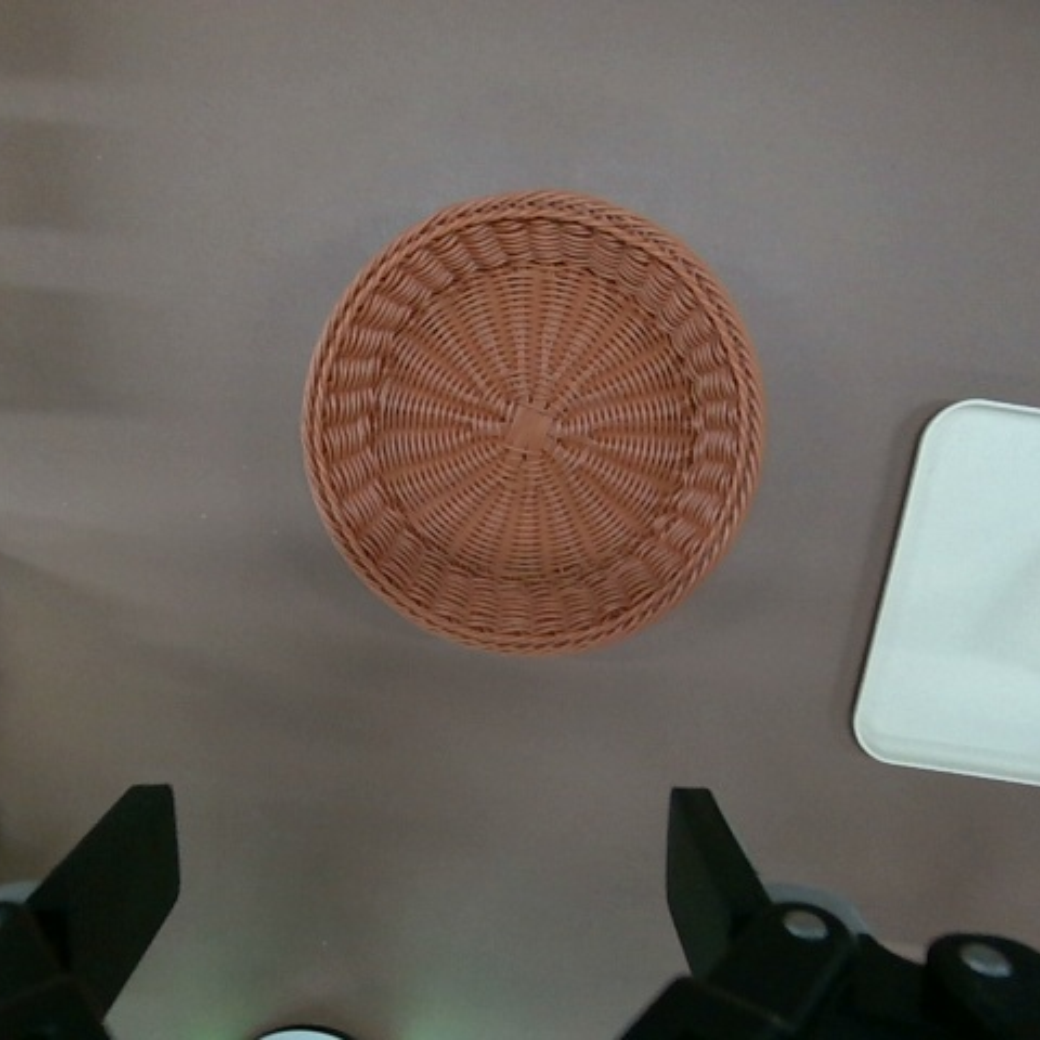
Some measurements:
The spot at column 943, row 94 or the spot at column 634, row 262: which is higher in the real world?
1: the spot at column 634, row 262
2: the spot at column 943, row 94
1
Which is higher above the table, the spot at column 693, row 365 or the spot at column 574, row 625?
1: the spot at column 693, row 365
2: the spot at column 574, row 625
2
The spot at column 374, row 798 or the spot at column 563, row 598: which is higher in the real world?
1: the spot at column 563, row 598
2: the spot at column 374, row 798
1
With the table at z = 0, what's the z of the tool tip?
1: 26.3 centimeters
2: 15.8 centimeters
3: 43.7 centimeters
3
